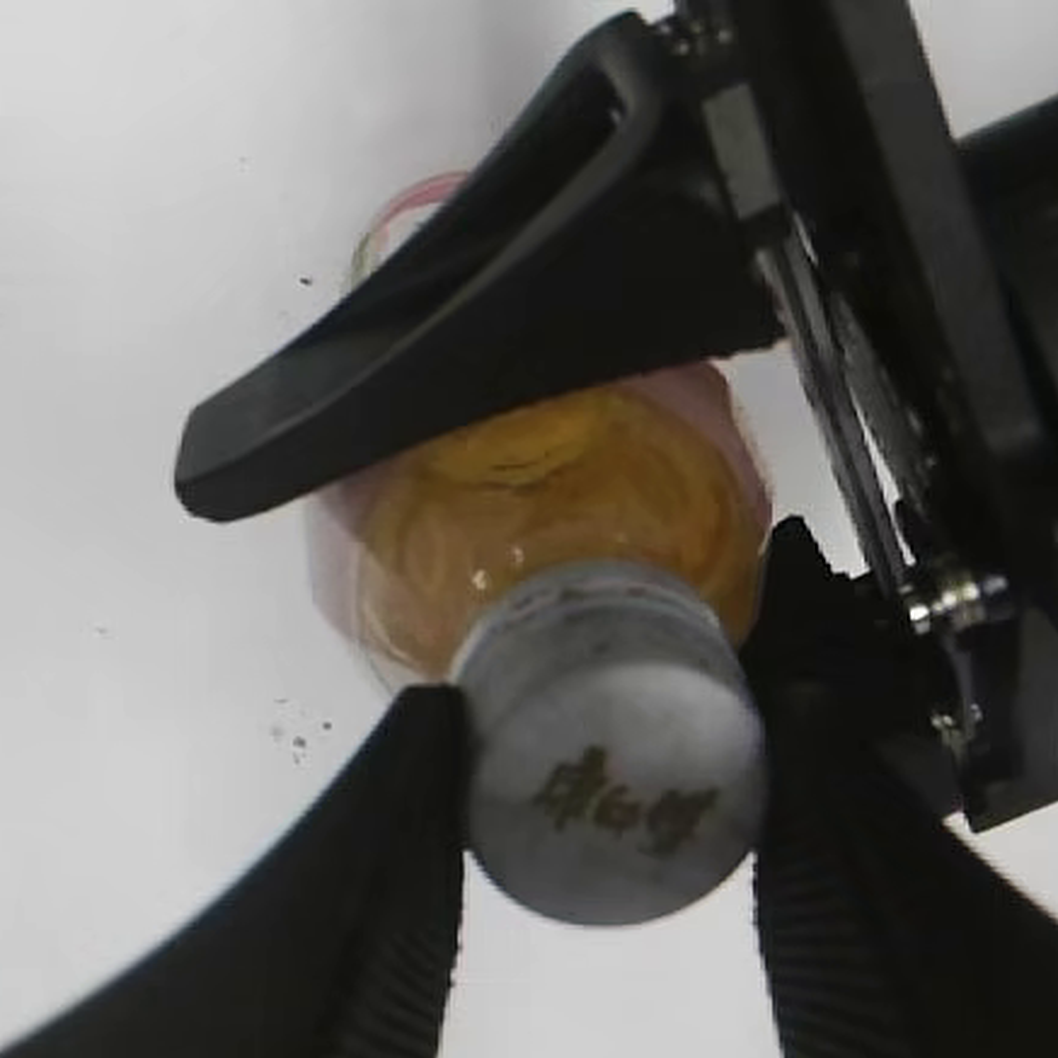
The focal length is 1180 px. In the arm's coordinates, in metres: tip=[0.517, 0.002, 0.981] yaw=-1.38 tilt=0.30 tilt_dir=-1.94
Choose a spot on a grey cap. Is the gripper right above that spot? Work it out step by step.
Grey cap: at (611, 775)
Going straight down, the gripper lands at: (616, 786)
Offset right in the picture ≈ -0.002 m
Offset up in the picture ≈ 0.011 m
Picture right, in the arm's axes = (cos(yaw), sin(yaw)) = (cos(-1.38), sin(-1.38)) = (0.190, -0.982)
Picture up, in the arm's axes = (-sin(yaw), cos(yaw)) = (0.982, 0.190)
Move = offset right × picture right + offset up × picture up = -0.002 × (0.190, -0.982) + 0.011 × (0.982, 0.190) = (0.010, 0.004) m
Target = tip + move = (0.517, 0.002) + (0.010, 0.004) = (0.527, 0.006) m
Length of the move = √(0.010² + 0.004²) = 0.011 m
Lined up (within 0.02 m)? 0.011 < 0.02, so yes
